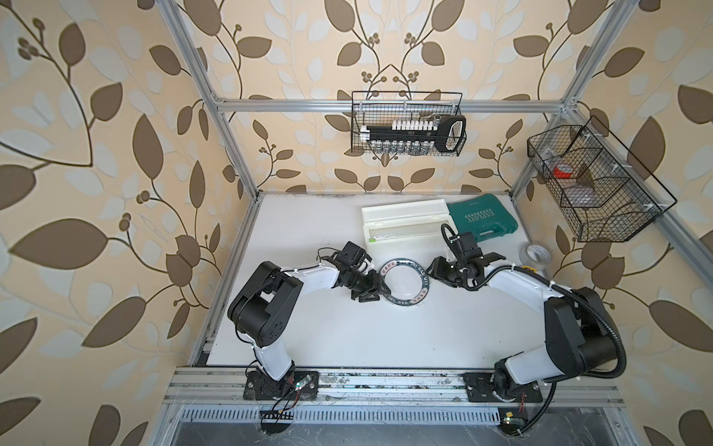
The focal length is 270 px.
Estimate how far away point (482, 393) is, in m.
0.739
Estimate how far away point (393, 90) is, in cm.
90.6
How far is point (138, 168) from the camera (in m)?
0.659
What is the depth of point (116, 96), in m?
0.609
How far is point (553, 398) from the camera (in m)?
0.712
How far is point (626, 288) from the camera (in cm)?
73.3
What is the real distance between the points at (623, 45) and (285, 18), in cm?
93.1
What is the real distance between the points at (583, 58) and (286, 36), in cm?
89.9
